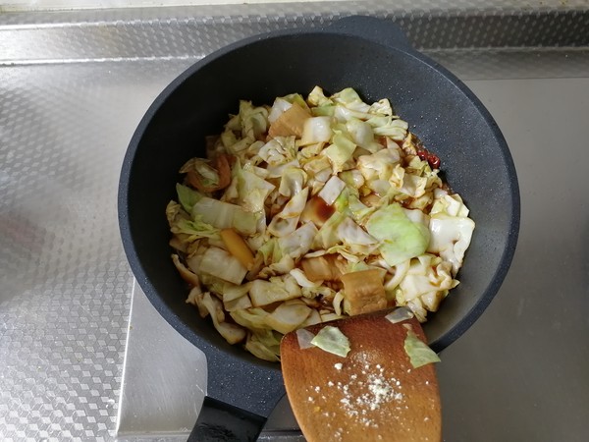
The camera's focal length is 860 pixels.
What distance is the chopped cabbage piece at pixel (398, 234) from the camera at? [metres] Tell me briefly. Roughly 0.632 meters.
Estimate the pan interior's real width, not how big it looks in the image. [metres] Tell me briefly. Around 0.279 meters, I'd say.
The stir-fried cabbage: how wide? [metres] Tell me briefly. Around 0.221 meters, I'd say.
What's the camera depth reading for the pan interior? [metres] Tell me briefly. Somewhere near 0.671 meters.
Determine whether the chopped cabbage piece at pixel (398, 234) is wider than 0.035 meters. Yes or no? Yes
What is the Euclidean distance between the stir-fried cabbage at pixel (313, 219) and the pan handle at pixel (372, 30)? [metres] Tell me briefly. Approximately 0.146 meters.
